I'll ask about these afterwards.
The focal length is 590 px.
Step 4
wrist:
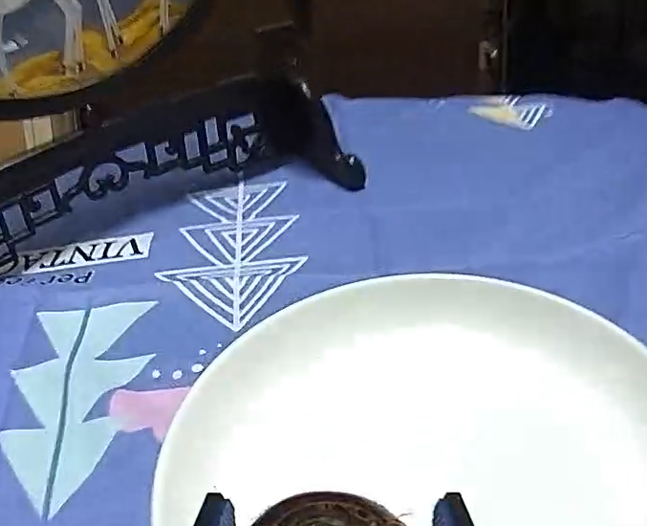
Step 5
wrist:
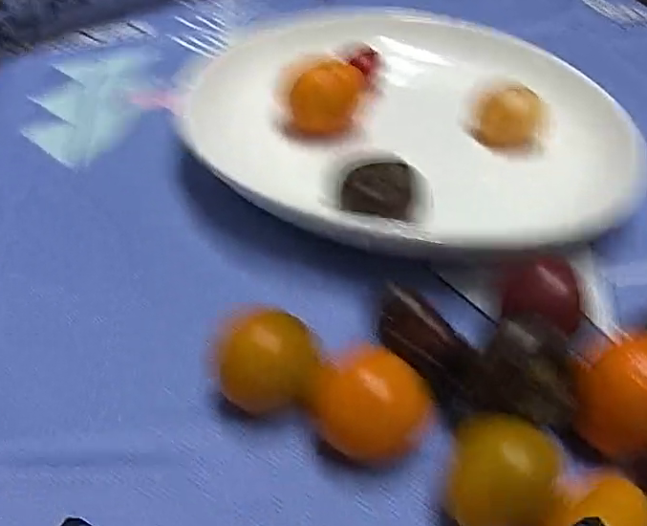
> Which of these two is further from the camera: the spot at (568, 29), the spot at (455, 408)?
The spot at (568, 29).
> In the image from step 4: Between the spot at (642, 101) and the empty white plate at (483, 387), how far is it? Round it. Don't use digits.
One hundred ten centimetres.
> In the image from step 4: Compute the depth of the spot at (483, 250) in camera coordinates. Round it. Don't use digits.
Forty-one centimetres.
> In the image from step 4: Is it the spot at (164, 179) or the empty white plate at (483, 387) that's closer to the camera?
The empty white plate at (483, 387).
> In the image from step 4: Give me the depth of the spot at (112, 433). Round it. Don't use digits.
Twenty-nine centimetres.
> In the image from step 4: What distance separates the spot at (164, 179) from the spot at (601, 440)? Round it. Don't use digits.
Thirty-eight centimetres.
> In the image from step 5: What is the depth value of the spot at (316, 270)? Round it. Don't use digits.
Twenty-six centimetres.
